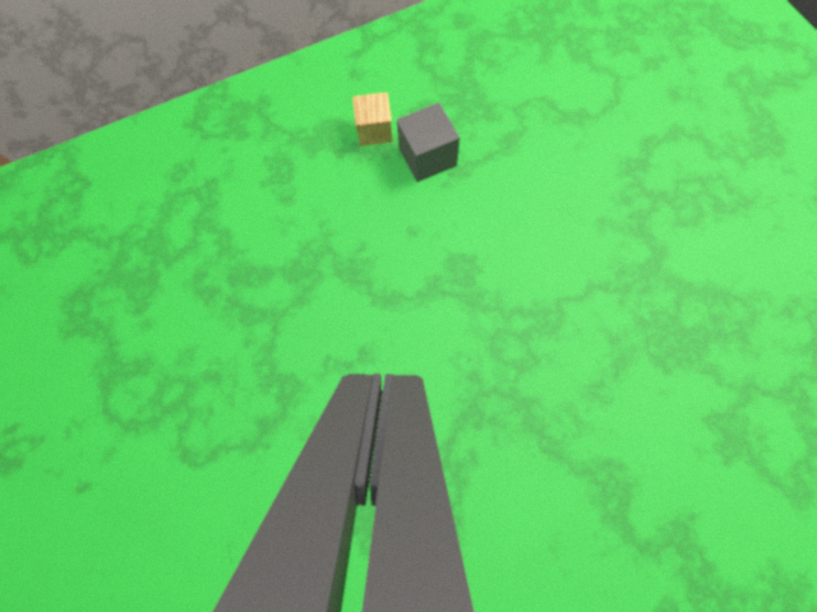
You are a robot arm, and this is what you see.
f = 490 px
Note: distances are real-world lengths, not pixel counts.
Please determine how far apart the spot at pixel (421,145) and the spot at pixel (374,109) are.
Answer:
60 mm
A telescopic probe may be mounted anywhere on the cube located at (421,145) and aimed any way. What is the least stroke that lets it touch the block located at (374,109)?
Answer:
8 mm
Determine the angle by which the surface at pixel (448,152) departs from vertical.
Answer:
0 degrees
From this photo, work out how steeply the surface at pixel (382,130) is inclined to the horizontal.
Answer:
90 degrees
